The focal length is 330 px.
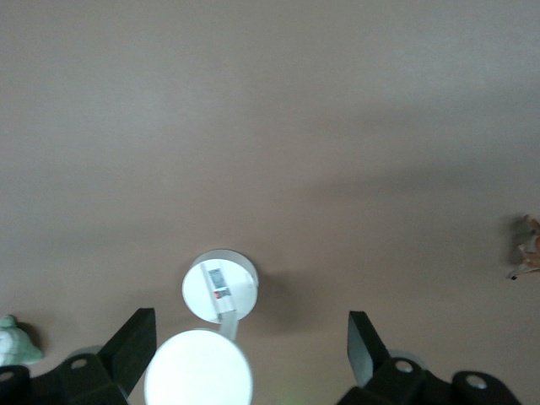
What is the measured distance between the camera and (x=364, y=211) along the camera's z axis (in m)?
0.513

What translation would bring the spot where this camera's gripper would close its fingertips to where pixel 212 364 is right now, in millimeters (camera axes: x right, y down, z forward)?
(-55, 110, 188)

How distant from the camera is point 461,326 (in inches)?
22.41

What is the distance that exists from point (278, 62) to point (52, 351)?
0.641 m

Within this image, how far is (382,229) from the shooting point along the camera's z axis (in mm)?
521

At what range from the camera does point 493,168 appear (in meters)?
0.491

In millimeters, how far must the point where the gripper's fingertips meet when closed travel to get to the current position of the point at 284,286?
395

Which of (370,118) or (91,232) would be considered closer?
(370,118)

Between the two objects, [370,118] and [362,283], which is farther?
[362,283]

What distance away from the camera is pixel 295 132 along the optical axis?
0.480 metres

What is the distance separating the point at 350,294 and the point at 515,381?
1.196 ft

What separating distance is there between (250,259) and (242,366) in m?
0.207

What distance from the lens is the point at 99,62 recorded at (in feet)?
1.495

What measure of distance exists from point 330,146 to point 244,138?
0.420 feet

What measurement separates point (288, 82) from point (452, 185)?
294 millimetres

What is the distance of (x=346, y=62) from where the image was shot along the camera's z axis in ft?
1.484

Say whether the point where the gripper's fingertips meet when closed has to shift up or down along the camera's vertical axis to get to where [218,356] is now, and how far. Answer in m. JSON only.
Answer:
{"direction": "down", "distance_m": 0.101}

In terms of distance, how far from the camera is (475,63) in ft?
1.476

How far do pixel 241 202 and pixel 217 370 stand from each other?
0.244 m

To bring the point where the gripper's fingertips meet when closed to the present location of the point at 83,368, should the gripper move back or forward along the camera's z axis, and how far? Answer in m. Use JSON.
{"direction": "back", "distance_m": 0.062}

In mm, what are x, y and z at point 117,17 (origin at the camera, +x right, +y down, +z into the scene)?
(-210, -256, 439)

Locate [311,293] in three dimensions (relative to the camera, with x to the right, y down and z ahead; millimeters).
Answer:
(66, 148, 554)

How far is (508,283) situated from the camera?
0.544 m

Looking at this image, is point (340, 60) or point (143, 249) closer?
point (340, 60)

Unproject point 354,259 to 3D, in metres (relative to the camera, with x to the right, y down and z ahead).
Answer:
(0.135, 0.087, 0.536)
